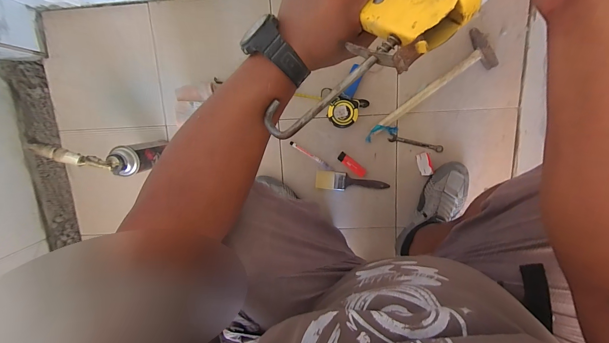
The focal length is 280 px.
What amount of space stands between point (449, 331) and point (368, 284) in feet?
0.301

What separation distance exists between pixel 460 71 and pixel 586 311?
0.562 meters

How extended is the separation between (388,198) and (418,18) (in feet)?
1.931

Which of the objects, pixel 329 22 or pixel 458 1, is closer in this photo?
pixel 458 1

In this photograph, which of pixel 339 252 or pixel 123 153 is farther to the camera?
pixel 123 153

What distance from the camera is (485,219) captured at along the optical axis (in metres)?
0.433

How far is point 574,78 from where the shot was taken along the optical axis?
0.212 meters

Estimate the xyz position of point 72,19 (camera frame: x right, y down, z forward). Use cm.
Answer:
(-58.3, -38.2, 70.4)

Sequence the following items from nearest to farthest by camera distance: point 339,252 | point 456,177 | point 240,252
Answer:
point 240,252 < point 339,252 < point 456,177

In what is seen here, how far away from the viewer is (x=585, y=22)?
195 mm

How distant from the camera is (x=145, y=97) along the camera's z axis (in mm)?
752

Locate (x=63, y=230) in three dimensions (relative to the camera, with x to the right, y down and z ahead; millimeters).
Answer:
(-756, 185, 879)

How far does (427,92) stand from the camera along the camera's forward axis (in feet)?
2.189

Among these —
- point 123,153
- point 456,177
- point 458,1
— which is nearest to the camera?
point 458,1

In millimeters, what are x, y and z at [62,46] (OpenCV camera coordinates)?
(-632, -327, 732)

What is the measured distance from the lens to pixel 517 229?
1.268 feet

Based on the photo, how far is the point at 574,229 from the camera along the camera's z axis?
0.754 feet

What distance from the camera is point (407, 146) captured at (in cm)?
71.5

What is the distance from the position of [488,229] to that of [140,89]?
83.1 cm

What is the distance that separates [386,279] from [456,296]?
6.9 cm

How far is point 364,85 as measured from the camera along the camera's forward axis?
691mm

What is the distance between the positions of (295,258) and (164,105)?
594mm
